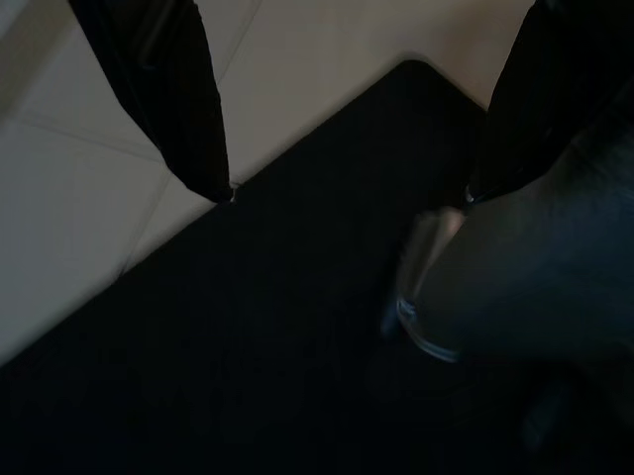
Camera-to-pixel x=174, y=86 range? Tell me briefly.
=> I'd say 7.1cm.
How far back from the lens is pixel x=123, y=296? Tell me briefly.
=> 42.8cm or so.
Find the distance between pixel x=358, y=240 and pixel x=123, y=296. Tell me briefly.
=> I get 26.4cm.
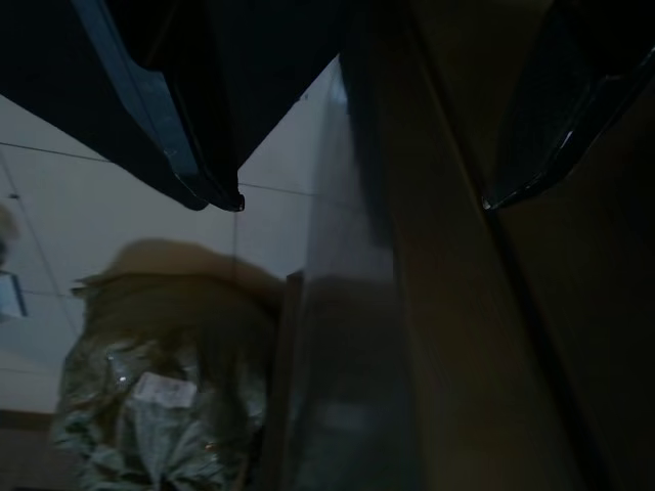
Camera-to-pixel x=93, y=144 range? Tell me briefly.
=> I'd say 79.8cm.
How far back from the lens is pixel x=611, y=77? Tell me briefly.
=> 6.7cm or so.
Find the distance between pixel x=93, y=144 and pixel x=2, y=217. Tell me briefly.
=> I get 34.0cm.
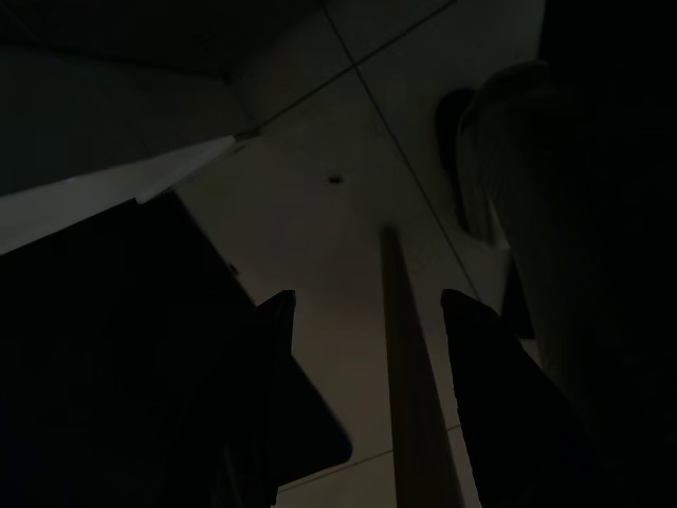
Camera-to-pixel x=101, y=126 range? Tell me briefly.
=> I'd say 23.6cm.
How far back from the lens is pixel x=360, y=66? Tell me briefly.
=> 51.7cm or so.
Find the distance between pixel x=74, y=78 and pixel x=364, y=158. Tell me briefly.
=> I get 37.6cm.
